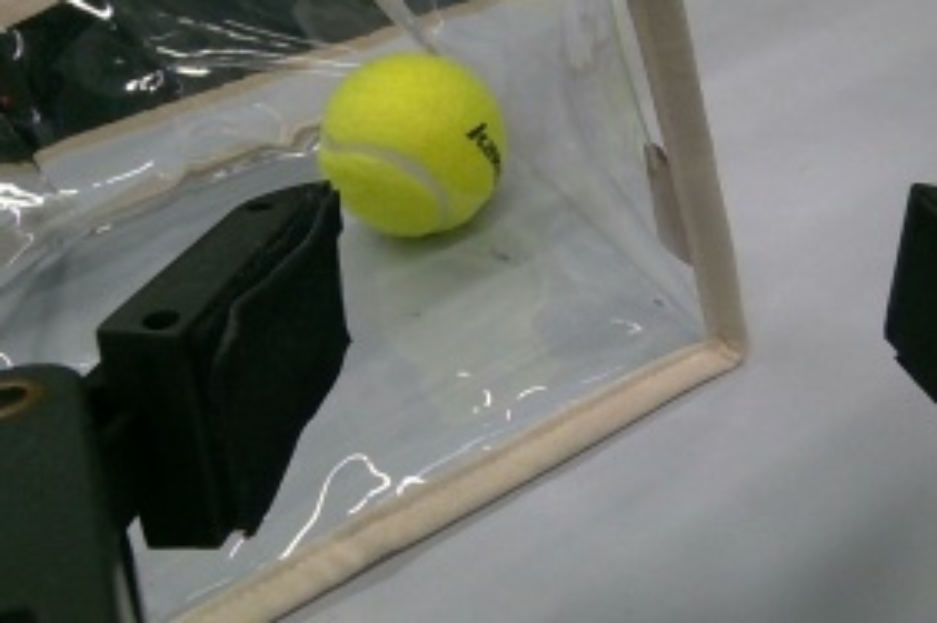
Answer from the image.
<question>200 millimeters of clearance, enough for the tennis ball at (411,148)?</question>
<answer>Yes.</answer>
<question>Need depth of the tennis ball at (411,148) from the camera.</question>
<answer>25 centimeters.</answer>
